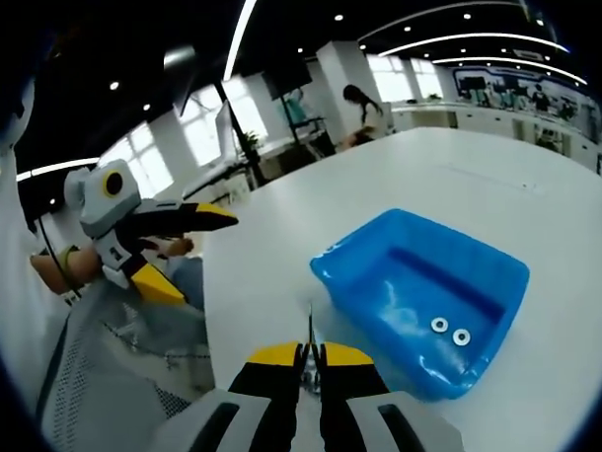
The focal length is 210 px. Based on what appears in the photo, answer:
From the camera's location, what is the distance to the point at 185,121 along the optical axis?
3289 millimetres

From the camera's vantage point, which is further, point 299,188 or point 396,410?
point 299,188

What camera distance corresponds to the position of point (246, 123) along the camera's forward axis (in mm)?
3746

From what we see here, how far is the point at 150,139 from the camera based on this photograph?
310.0 centimetres

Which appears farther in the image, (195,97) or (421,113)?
(195,97)

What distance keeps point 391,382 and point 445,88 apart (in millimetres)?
6515

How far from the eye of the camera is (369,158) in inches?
24.28

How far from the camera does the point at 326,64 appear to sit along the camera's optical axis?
3.222 meters

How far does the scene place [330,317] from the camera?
0.192 meters

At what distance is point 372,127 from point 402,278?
7.107ft

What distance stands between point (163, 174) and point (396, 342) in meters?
4.503

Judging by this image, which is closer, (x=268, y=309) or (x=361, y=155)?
(x=268, y=309)

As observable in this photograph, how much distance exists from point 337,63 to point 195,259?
4041 mm

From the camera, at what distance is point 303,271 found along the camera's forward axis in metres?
0.266

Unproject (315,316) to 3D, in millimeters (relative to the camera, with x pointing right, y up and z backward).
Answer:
(14, -92, -199)

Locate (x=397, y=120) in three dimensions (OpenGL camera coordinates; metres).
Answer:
(1.385, 1.578, -2.558)

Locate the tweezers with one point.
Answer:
(310, 330)

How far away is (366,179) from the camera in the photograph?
1.541ft
